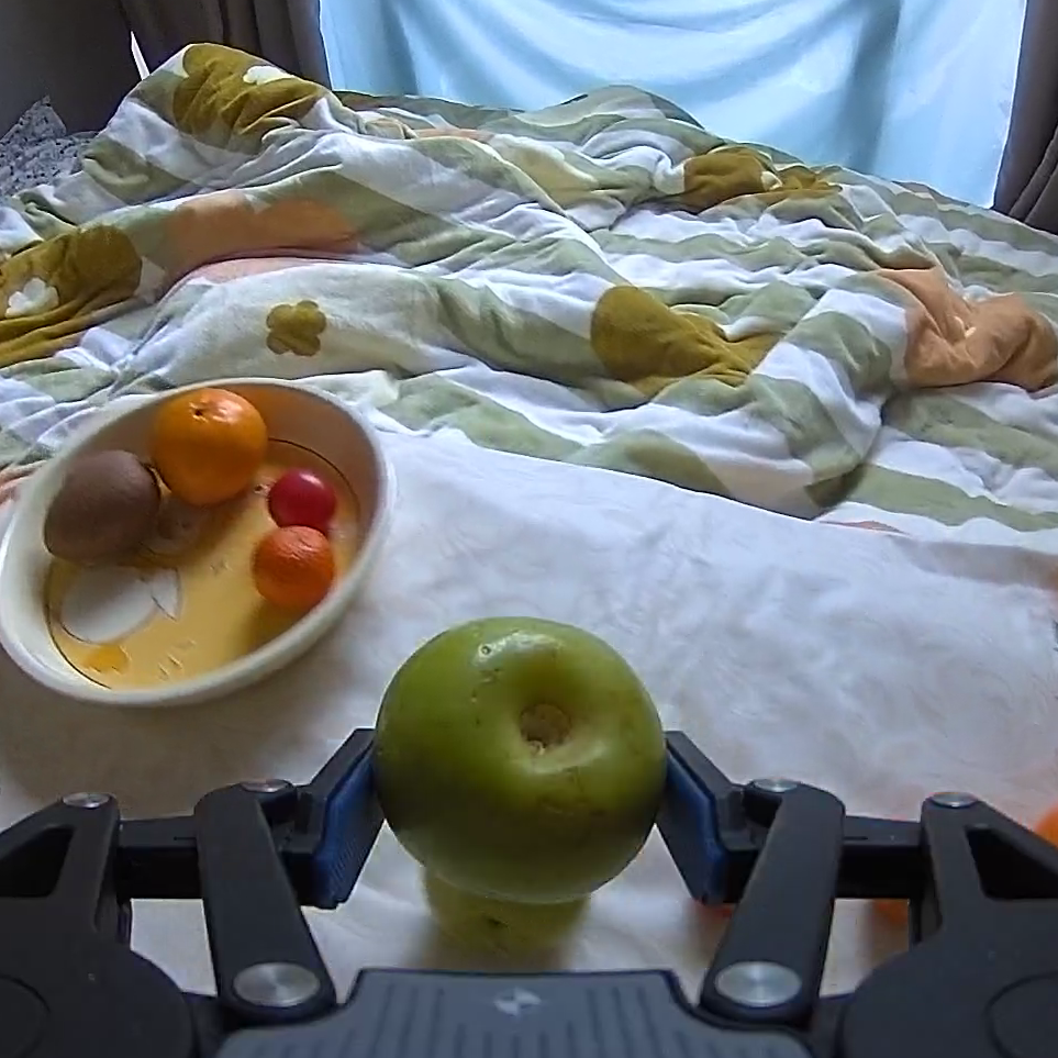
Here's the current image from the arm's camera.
(1) Would pulling the red tomato at (x=301, y=499) toward the smaller green fruit at (x=504, y=922) mean dragging it to the right in the image?
Solution: Yes.
(2) When the red tomato at (x=301, y=499) and the green apple are slid together sideways, which edge of the green apple makes contact, right or left?
Solution: Left.
(3) Rotating the picture 90 degrees counterclockwise, which would sit farther right, the green apple or the red tomato at (x=301, y=499)?
Solution: The green apple.
(4) If I drag the kiwi straight toward the green apple, which way does it move in the image, right or left?
Solution: Right.
(5) Is the kiwi farther from the right or left edge of the photo?
Solution: Right.
(6) Would you be wrong to say the bowl at (x=351, y=449) is in neither the centre nor the left of the picture?
Solution: Yes.
